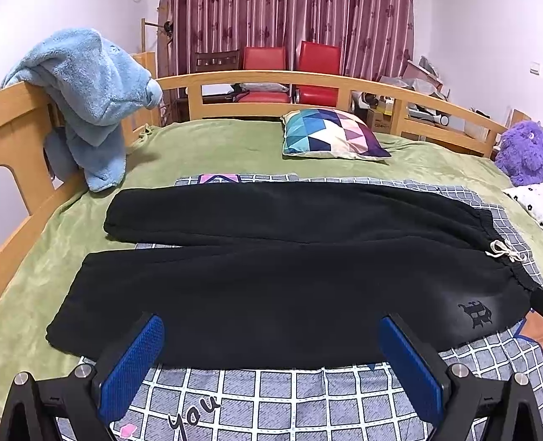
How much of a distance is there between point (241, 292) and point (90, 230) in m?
0.408

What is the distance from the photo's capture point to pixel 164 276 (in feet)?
1.224

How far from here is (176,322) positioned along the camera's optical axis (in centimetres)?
31.3

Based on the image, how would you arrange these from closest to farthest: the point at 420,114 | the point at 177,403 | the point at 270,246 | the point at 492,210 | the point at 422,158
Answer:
the point at 177,403 < the point at 270,246 < the point at 492,210 < the point at 422,158 < the point at 420,114

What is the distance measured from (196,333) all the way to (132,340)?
0.249 m

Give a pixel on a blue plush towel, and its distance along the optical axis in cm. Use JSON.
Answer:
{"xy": [96, 90], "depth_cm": 46.4}

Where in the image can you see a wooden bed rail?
(3, 148)

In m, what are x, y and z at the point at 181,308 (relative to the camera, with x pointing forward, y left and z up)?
(0.332, 0.127, -0.122)

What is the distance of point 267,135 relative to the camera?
3.154 ft

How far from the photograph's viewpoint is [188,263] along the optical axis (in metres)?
0.394

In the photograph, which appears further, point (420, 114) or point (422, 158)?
point (420, 114)

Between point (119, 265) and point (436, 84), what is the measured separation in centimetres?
252.3

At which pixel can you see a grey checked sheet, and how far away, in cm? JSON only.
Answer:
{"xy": [284, 421], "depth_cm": 22.1}

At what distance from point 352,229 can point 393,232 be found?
0.087 m

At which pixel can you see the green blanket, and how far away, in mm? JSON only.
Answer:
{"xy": [226, 144], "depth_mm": 896}

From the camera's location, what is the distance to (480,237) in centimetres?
46.1

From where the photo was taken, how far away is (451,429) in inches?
1.49

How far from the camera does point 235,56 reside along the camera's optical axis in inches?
77.29

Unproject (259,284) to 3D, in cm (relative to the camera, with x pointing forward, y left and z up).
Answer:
(36.7, 1.7, -9.3)

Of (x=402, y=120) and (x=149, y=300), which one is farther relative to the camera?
(x=402, y=120)

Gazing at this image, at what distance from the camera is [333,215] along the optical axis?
1.764 feet
